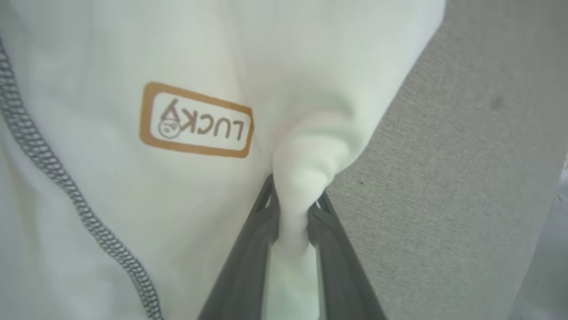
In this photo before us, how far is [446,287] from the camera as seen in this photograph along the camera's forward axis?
16.4 centimetres

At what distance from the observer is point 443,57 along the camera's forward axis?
0.458 feet

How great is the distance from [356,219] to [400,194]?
0.111 feet

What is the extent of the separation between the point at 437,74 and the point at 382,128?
2.14 inches

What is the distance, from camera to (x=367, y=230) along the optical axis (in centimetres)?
13.8

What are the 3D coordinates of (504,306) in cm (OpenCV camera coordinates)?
(19.7, 13.2, 18.5)

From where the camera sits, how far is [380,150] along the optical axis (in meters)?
0.134

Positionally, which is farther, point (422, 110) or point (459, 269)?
point (459, 269)

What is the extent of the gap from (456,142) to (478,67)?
0.056 metres

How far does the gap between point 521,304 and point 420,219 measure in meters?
0.172

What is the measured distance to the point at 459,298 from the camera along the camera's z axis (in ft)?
0.555

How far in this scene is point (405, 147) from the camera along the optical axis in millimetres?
138

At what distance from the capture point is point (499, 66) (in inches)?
6.11

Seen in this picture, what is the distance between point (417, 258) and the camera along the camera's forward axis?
152 millimetres

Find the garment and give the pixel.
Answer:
(88,66)

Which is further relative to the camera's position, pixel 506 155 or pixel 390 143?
pixel 506 155

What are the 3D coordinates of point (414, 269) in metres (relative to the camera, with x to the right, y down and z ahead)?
(0.092, 0.077, 0.153)

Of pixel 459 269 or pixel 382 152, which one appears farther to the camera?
pixel 459 269
